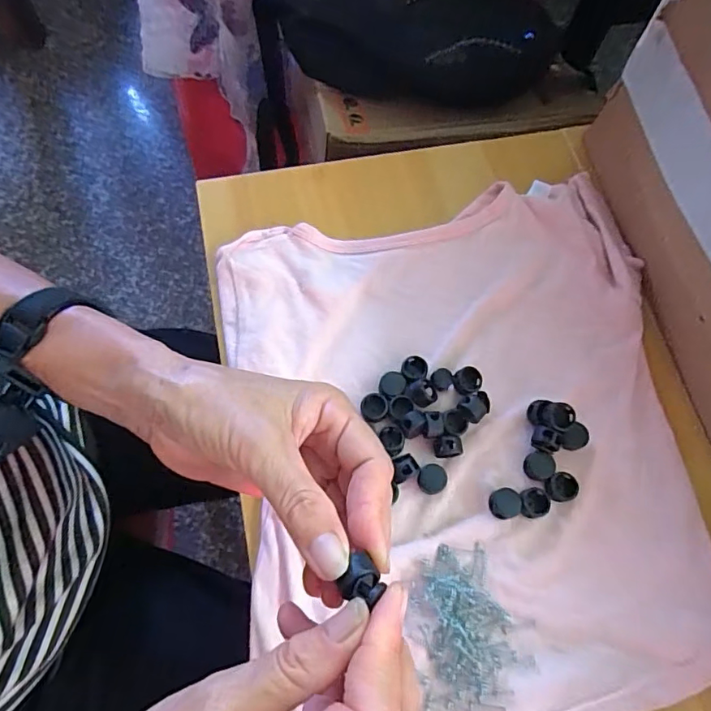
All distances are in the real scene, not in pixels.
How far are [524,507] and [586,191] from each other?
0.238 m

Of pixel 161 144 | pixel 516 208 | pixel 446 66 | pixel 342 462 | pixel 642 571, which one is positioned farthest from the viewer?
pixel 161 144

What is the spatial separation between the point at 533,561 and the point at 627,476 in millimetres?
80

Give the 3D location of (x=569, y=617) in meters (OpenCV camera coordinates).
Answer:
(0.120, 0.147, 0.282)

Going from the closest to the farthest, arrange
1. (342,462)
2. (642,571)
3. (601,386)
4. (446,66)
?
(342,462) → (642,571) → (601,386) → (446,66)

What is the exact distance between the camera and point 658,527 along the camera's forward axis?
0.977 feet

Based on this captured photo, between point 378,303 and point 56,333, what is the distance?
19.4 centimetres

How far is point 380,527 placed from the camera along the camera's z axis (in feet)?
0.666

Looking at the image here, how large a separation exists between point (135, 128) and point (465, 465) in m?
1.035

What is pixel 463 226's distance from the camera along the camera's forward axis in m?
0.372

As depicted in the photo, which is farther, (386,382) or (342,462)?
(386,382)

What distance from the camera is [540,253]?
36.2 cm

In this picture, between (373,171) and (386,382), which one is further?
(373,171)

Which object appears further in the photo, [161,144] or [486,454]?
[161,144]

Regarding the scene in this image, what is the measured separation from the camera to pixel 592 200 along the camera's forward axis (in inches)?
14.64

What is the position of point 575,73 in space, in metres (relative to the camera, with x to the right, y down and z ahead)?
(0.223, -0.287, 0.511)

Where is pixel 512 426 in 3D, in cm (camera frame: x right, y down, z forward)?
(10.0, 4.5, 32.0)

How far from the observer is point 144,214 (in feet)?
3.171

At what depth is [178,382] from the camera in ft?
0.749

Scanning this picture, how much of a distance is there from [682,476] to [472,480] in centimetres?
13.1

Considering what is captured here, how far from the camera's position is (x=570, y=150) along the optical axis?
1.330 ft

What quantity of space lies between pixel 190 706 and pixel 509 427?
0.744 feet

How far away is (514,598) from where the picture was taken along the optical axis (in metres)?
0.284
